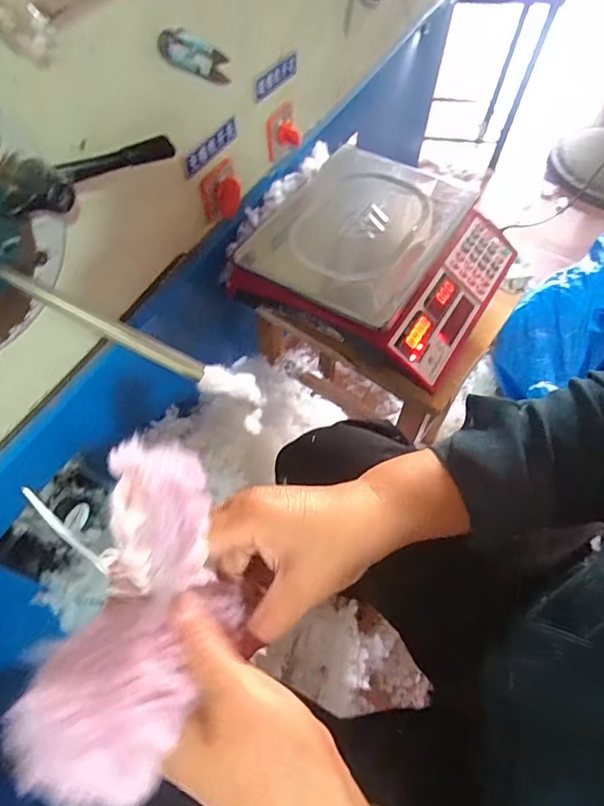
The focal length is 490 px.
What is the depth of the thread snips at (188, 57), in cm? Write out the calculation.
Edges: (157, 38), (230, 79)
True size ≈ 8.4 cm
Size in pixels = √((230 - 157)² + (79 - 38)²) = 84 px
Distance = focal length · true size / size in pixels = 490 · 8.4 / 84 = 49.0 cm
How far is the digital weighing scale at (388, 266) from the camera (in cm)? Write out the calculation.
Edges: (269, 208), (481, 314)
True size ≈ 33.1 cm
Size in pixels = √((481 - 269)² + (314 - 208)²) = 237 px
Distance = focal length · true size / size in pixels = 490 · 33.1 / 237 = 68.4 cm
